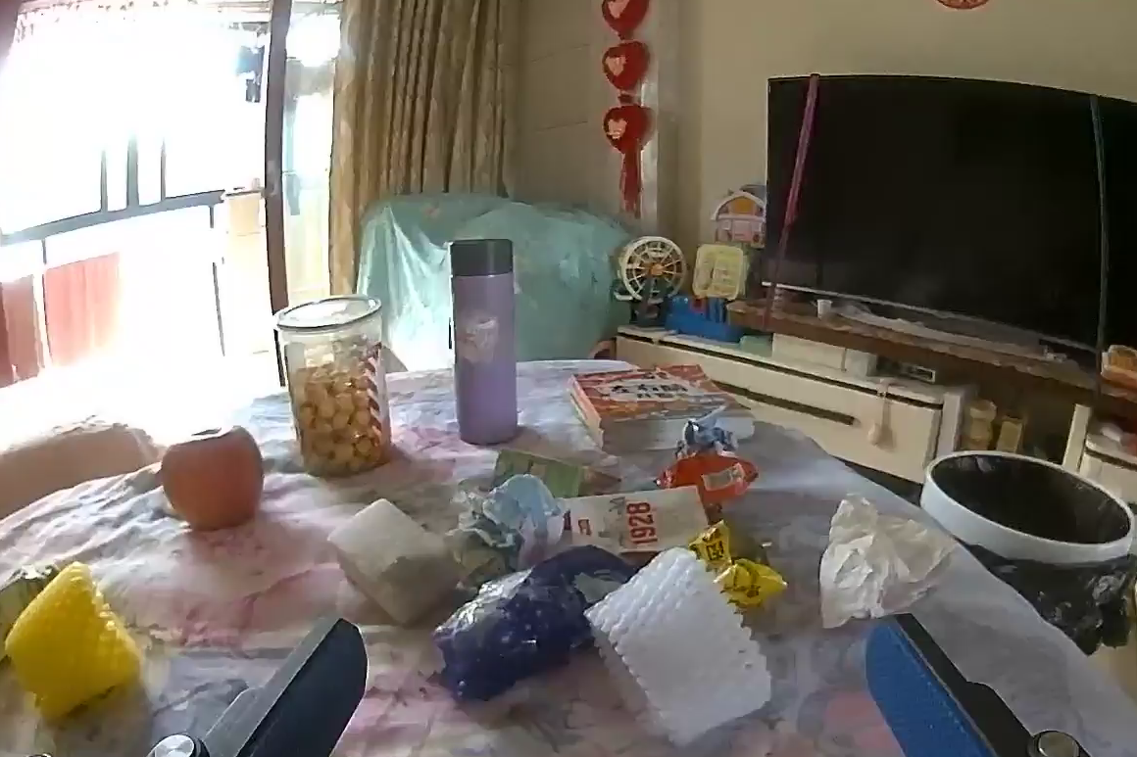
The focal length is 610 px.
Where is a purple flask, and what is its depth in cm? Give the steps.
Pixel: (481, 264)
Edge pixels: (454, 342), (515, 340)
Size in pixels = sqrt((515 - 454)^2 + (342 - 340)^2) = 61 px
Real size: about 6.2 cm
Depth = focal length * real size / size in pixels = 610 * 6.2 / 61 = 62.0 cm
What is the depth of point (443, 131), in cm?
229.1
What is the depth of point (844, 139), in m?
1.524
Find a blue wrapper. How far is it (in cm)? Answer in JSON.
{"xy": [524, 623], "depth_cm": 28.4}
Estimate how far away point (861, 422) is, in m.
1.574
